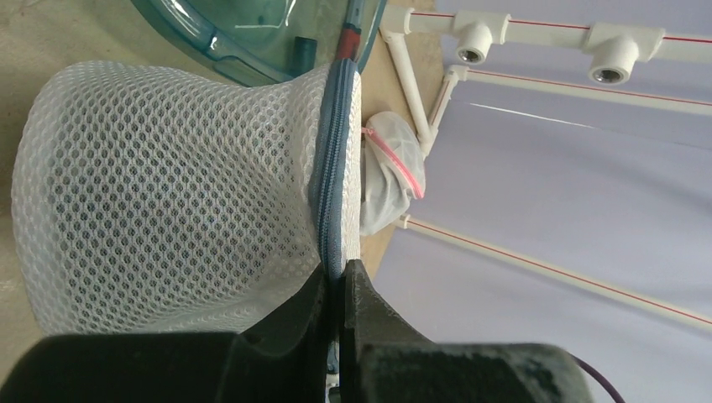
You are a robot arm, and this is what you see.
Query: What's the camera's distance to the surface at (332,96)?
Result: 13 centimeters
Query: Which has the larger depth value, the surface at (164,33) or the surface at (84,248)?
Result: the surface at (164,33)
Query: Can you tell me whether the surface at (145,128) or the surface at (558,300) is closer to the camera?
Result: the surface at (145,128)
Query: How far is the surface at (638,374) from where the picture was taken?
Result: 68 centimeters
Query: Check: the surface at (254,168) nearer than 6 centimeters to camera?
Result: no
